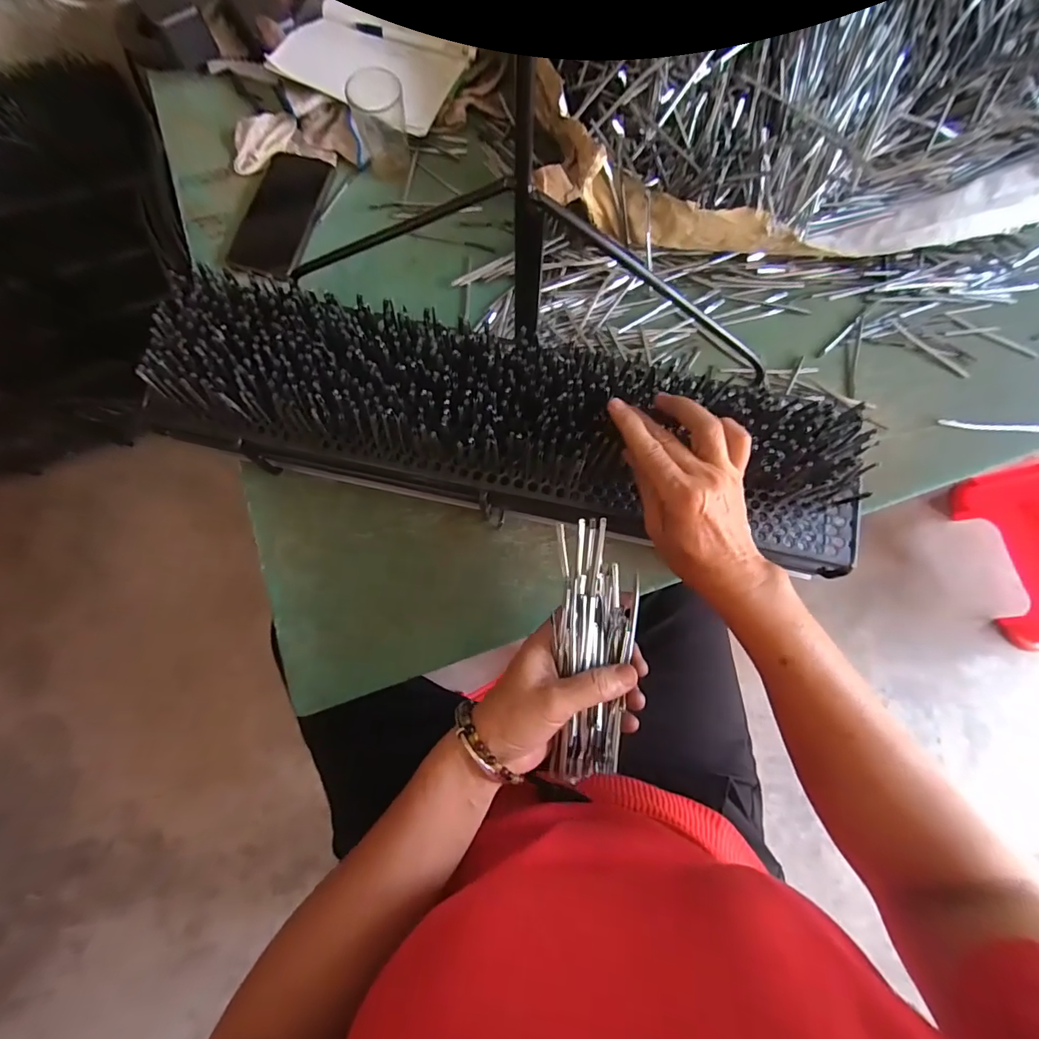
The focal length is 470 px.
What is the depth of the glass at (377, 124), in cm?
52.8
